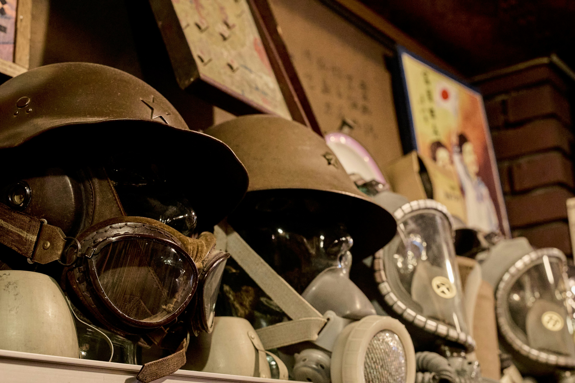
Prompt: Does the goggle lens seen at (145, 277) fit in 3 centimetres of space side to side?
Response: Nope.

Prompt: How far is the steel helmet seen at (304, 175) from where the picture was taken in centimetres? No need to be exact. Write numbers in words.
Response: Ninety-two centimetres.

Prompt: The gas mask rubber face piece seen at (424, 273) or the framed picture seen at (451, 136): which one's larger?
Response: The framed picture.

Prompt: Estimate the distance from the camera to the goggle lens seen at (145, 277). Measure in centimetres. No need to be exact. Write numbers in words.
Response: Seventy-five centimetres.

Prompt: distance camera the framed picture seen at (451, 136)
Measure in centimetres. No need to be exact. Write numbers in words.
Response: One hundred seventy-four centimetres.

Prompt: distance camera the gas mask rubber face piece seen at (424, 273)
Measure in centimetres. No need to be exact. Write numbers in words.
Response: One hundred one centimetres.

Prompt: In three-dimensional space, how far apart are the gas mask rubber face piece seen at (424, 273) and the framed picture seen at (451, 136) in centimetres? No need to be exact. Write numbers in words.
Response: Seventy-eight centimetres.

